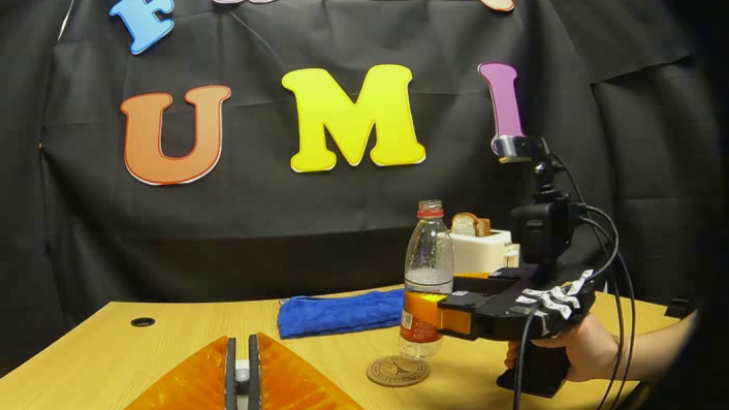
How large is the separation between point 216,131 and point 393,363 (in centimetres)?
69.2

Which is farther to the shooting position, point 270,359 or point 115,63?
point 115,63

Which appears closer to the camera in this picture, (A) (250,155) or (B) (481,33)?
(A) (250,155)

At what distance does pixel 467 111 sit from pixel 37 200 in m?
1.219

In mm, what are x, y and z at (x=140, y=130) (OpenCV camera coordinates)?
(-559, -227, 685)

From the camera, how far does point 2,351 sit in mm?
342

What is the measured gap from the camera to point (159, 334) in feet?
1.565

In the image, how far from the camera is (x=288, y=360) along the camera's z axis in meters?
0.118

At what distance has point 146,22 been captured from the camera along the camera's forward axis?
70.6cm

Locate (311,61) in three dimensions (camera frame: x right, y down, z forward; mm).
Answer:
(-113, -426, 789)

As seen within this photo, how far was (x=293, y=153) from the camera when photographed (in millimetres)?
765

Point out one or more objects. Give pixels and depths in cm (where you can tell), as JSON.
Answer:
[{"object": "table", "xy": [84, 361], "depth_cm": 30.9}, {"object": "toaster", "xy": [478, 248], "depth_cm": 66.4}, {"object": "coaster", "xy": [398, 371], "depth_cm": 42.2}, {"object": "water bottle", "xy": [426, 279]}, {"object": "blue cloth", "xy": [337, 312], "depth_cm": 62.5}]

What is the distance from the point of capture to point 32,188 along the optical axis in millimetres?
532

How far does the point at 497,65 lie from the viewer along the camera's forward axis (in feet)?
2.891

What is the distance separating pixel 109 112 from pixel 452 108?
95.0 centimetres

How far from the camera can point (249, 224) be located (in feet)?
2.391

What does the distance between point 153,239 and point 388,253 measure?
585 mm
